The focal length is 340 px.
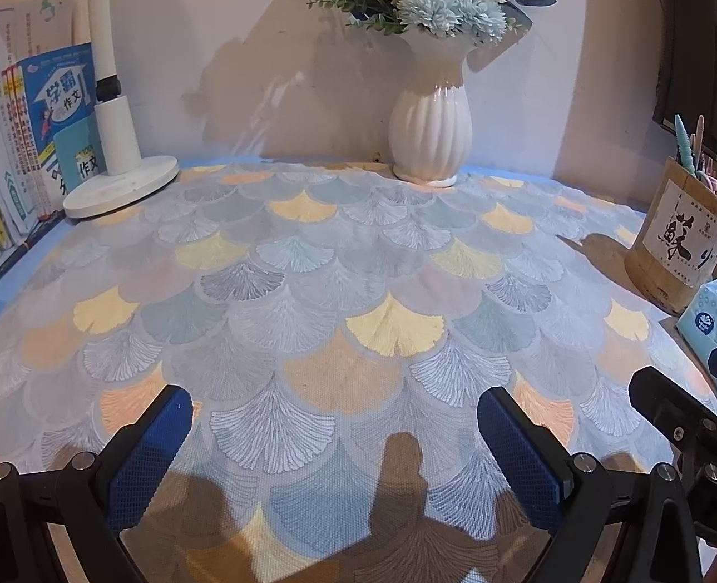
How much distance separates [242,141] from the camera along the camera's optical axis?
39.9cm

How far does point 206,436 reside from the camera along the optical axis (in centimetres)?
13.2

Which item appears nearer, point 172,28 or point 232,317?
point 232,317

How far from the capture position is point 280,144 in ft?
1.338

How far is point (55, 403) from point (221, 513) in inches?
4.51

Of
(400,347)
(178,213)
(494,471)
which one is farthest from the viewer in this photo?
(178,213)

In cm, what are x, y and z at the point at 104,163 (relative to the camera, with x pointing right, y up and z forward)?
(-36.0, 18.5, 36.4)

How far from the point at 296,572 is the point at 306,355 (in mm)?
107

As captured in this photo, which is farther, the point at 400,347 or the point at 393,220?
the point at 393,220

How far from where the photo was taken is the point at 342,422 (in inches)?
5.76

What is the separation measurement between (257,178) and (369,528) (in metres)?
0.321

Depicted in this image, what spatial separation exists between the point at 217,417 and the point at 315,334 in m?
0.069

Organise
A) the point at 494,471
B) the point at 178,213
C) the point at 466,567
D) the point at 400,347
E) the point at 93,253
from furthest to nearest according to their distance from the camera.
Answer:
the point at 178,213 → the point at 93,253 → the point at 400,347 → the point at 494,471 → the point at 466,567

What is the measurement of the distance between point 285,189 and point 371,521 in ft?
0.923

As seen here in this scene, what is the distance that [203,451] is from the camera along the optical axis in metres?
0.126

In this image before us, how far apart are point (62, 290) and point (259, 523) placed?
0.223 metres

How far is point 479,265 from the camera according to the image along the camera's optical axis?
24.4 centimetres

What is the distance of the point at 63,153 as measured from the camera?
280 millimetres

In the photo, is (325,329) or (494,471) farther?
(325,329)

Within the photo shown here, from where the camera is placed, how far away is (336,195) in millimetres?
308

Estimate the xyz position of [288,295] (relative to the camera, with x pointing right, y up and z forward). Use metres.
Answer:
(-0.042, -0.003, 0.206)

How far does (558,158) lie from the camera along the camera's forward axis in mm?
427

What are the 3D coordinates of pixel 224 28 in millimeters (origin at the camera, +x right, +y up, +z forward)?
(-154, 318, 297)
